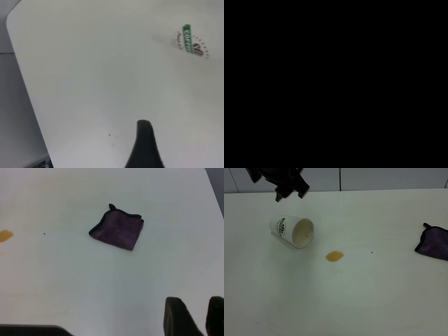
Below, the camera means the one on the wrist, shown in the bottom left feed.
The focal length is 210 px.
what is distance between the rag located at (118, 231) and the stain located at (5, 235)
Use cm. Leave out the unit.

30.4

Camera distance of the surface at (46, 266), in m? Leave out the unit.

0.531

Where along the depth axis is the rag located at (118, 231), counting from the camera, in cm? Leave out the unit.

58.0

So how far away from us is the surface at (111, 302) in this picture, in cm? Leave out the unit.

48.8

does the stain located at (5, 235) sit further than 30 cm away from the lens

yep

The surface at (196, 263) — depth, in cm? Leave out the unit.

55.3

